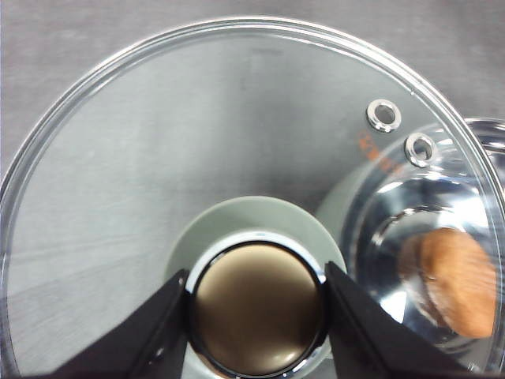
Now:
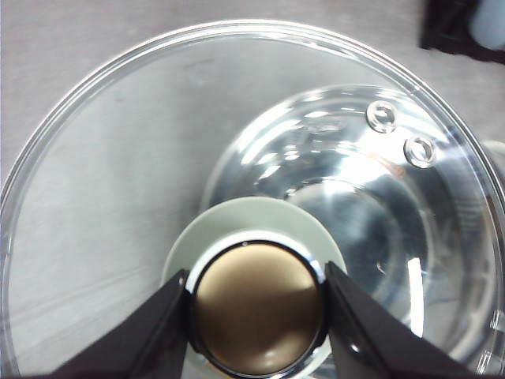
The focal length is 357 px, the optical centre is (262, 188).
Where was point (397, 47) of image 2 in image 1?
out of view
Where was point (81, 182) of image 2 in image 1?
[198, 156]
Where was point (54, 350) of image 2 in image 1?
hidden
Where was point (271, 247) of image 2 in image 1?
moved
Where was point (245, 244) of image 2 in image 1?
moved
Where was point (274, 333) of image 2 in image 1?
moved
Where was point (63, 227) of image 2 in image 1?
[175, 195]
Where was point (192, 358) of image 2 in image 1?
moved
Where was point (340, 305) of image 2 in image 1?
on the gripper
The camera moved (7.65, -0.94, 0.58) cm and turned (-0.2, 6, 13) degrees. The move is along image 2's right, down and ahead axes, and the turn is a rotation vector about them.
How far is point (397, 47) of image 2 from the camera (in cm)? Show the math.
Match in image 1: out of view, so can't triangulate
Estimated depth: about 45.7 cm
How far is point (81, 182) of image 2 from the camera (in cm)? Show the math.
Match in image 1: (198, 156)
Lens distortion: small
Corrected for the turn = (198, 156) rotated by (0.2, -6, -13) degrees = (153, 174)
Parallax in x = 153 - 81 = 72 px
Pixels from centre = 153 - 262 = -109 px
Depth = (focal length * move right - pixels from centre * move ahead) / parallax = (357 * 7.65 - (-109) * 0.58) / 72 = (2731.05 - (-63.22)) / 72 = 2794.27 / 72 = 38.8 cm
